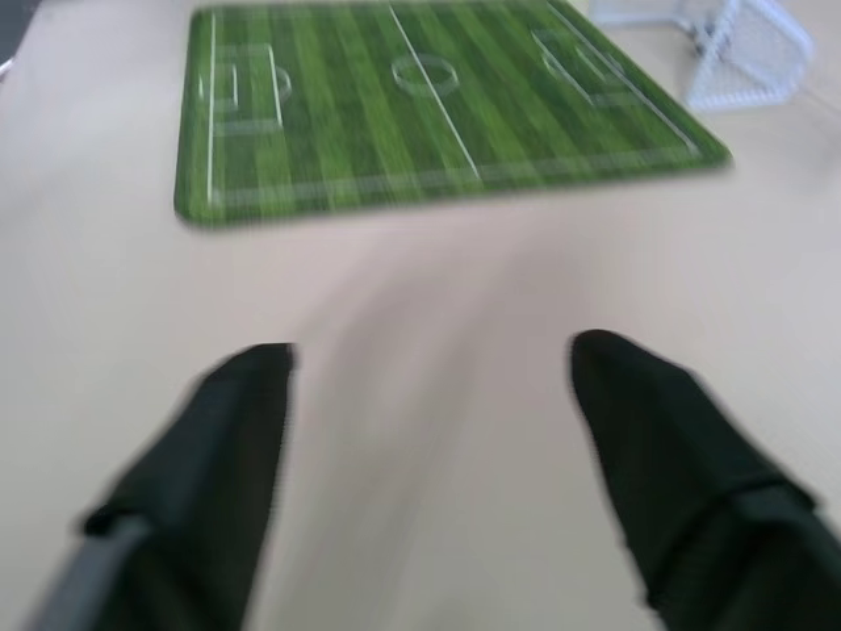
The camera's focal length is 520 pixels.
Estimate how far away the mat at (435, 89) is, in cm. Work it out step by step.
Physical size ≈ 24.6 cm
Edges: (181, 120), (636, 66)
Size in the image = √((636 - 181)² + (120 - 66)²) = 458 px
Depth = focal length × physical size / size in the image = 520 × 24.6 / 458 = 27.9 cm
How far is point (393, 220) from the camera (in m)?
0.204
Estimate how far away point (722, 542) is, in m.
0.060
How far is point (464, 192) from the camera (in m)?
0.214
